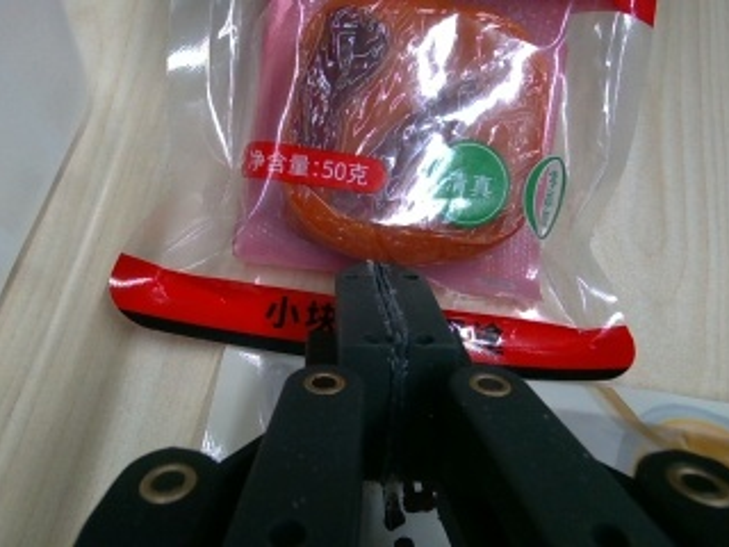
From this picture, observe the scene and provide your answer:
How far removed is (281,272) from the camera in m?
0.10

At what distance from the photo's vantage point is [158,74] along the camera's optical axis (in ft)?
0.43

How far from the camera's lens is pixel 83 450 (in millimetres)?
97

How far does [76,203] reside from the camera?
11.5cm

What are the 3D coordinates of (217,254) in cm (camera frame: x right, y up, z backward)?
(-3.5, 0.5, -11.7)

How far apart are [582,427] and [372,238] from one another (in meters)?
0.06

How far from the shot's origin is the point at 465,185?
10.3 cm

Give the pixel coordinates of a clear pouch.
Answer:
[386,147]

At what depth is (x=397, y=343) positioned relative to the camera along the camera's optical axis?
2.84 inches

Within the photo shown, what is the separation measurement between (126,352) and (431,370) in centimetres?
7.0

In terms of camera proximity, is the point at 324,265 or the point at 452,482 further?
the point at 324,265

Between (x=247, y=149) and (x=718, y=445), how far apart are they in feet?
0.38

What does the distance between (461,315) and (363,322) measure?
32 millimetres

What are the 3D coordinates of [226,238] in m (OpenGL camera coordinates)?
(-0.034, 0.009, -0.119)

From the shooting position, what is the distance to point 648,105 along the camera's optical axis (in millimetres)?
155

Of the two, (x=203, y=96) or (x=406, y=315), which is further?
(x=203, y=96)

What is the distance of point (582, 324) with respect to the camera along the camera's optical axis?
0.410 ft
